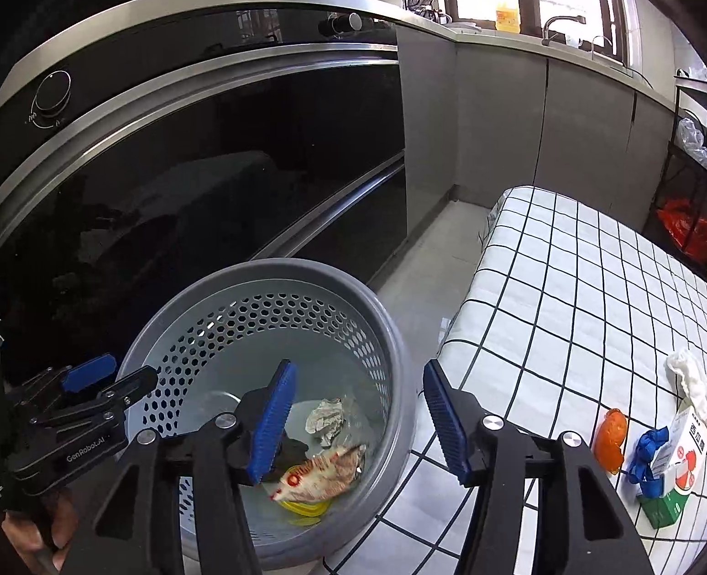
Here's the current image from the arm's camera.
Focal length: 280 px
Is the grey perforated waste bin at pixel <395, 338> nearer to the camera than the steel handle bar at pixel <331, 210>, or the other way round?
The grey perforated waste bin is in front.
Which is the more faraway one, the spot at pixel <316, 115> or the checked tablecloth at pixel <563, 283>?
the spot at pixel <316, 115>
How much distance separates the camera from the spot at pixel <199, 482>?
The camera is 48 mm from the spot at pixel <199, 482>.
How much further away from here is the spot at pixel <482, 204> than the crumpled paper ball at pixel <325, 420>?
780 mm behind.
